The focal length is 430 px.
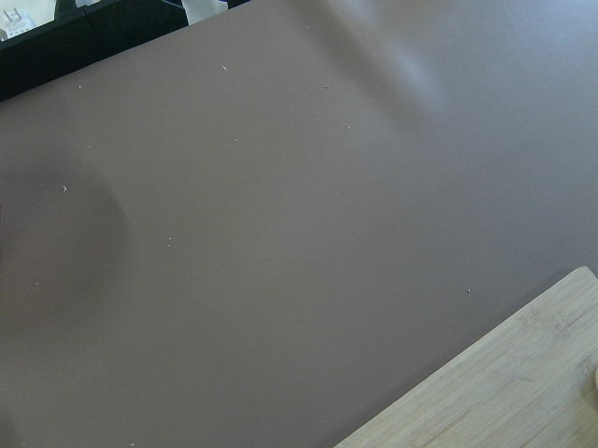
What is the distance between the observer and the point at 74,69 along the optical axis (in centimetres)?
49.4

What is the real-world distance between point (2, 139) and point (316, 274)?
0.360 meters

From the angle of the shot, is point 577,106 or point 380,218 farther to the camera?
point 577,106

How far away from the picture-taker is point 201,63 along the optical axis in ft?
1.637

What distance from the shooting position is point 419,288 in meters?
0.426

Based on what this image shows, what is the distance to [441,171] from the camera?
47.0 centimetres

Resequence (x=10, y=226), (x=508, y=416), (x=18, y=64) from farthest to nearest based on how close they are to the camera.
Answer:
1. (x=18, y=64)
2. (x=10, y=226)
3. (x=508, y=416)

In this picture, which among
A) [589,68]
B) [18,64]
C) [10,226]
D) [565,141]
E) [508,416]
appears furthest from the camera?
[589,68]

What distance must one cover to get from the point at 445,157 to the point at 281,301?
23.8 centimetres

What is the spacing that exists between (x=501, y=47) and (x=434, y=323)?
35.2 centimetres

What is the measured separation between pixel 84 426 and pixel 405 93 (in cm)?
46.5

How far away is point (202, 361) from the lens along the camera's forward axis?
39.4 cm

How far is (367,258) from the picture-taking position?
0.434 metres

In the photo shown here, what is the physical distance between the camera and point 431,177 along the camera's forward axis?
467 millimetres

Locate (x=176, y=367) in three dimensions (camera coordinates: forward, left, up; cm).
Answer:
(39.2, 11.1, -12.7)

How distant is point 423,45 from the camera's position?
0.523m

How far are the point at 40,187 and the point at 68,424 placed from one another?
231 millimetres

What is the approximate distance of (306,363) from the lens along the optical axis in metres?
0.398

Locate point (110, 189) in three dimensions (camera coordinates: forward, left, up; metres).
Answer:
(0.444, 0.193, 0.038)

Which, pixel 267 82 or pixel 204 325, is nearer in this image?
pixel 204 325

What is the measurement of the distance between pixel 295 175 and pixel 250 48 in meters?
0.172

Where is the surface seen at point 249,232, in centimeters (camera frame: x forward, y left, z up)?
(43.6, 5.0, -0.6)

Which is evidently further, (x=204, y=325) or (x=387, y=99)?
(x=387, y=99)
